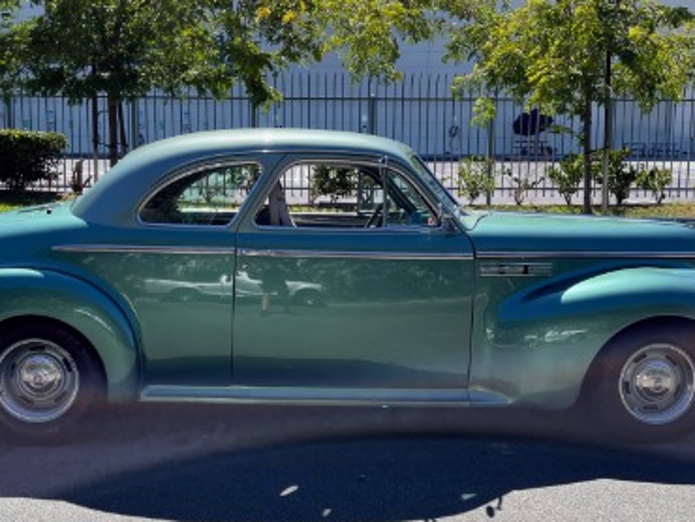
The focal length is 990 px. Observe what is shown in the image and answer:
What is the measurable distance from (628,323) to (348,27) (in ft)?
19.8

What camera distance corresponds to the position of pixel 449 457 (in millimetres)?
5474

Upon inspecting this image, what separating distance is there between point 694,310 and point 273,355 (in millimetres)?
2326

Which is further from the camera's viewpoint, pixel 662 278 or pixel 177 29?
pixel 177 29

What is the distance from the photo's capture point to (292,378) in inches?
216

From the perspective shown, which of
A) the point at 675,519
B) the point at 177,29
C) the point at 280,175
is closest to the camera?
the point at 675,519

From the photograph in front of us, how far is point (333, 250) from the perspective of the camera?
5.43 m

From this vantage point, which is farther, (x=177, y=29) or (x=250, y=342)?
(x=177, y=29)

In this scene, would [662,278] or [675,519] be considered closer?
[675,519]

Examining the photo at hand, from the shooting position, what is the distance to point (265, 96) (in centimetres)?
1061

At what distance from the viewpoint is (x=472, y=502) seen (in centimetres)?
483

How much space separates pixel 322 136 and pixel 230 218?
2.57 feet

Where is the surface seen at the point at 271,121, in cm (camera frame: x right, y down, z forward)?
(-238, -436, 3078)

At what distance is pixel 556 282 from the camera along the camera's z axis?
18.5 ft

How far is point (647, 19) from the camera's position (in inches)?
392

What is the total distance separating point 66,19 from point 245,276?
491cm

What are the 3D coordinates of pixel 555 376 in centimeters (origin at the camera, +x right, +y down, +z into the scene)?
(114, 64, 550)

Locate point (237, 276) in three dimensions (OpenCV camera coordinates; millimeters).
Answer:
(-602, 87, 5397)

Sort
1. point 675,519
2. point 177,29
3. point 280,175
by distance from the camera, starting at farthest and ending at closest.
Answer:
point 177,29 → point 280,175 → point 675,519

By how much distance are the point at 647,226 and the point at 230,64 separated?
5337 millimetres

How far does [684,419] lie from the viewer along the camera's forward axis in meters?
5.65

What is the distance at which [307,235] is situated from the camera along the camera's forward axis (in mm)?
5457

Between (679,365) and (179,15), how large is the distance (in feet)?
18.7
